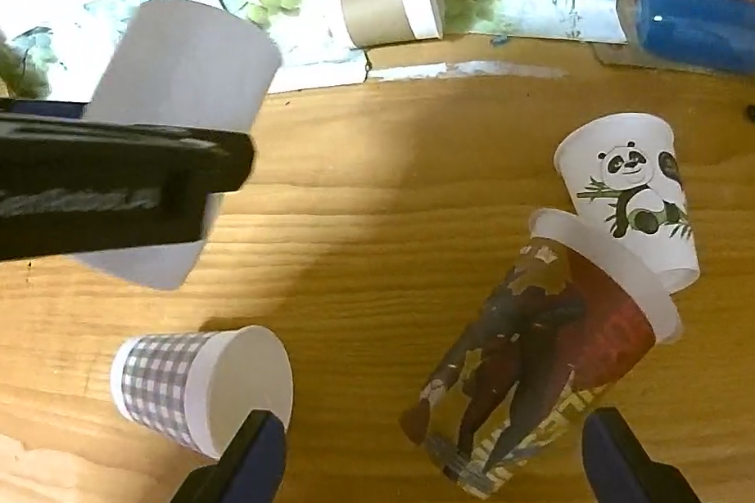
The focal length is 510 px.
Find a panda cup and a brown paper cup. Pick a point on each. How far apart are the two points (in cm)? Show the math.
Panda cup: pixel (617, 165), depth ≈ 23.6 cm
Brown paper cup: pixel (580, 310), depth ≈ 18.9 cm
Difference across the image ≈ 7.7 cm
Depth difference = 23.6 - 18.9 = 4.7 cm
Straight-line distance = sqrt(difference across the image^2 + depth difference^2) = sqrt(7.7^2 + 4.7^2) = 9.0 cm
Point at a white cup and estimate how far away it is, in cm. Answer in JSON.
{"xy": [189, 387], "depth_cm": 20.2}
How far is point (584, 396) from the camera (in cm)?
19.5
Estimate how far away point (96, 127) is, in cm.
8.1
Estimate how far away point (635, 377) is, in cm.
24.8
